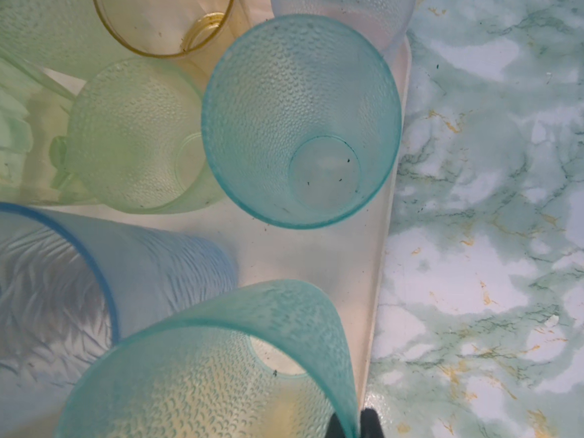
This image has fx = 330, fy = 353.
Is pixel (129,88) more than 400 mm from where the picture was taken? Answer: No
is pixel (577,239) further away than 400 mm from cam Answer: No
Measure how far pixel (429,385) and pixel (577,239) are from each other. Answer in millimetres. A rough figure will do. Answer: It comes to 148 mm.
